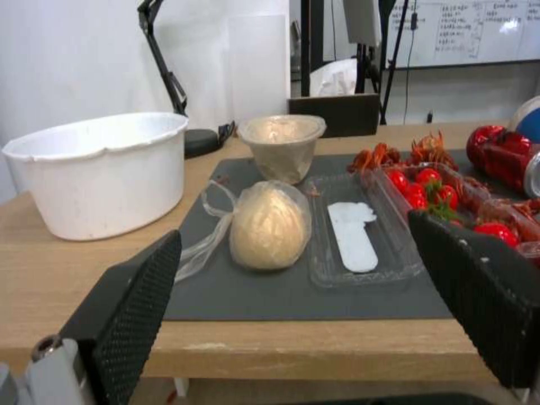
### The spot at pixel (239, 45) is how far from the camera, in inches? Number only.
28.0

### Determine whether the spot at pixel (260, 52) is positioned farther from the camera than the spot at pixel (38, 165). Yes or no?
Yes

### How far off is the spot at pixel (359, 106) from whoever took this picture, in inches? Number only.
27.1

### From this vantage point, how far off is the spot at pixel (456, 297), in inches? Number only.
3.5

